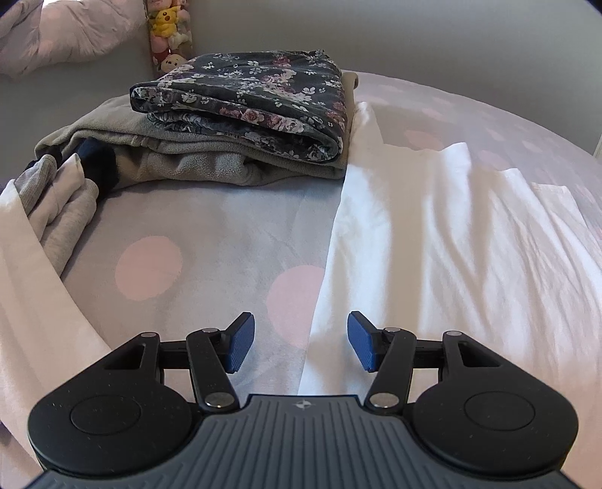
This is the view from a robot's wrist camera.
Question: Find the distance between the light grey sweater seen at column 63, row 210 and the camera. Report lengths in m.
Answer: approx. 0.206 m

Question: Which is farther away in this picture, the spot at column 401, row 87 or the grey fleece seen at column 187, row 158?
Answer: the spot at column 401, row 87

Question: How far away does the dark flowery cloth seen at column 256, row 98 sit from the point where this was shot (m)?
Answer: approx. 0.230 m

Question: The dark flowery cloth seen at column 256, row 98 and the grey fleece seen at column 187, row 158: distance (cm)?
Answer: approx. 10.0 cm

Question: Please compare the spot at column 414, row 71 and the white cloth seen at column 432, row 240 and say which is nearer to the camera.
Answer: the white cloth seen at column 432, row 240

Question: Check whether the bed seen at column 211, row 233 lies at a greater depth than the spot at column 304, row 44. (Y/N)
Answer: N

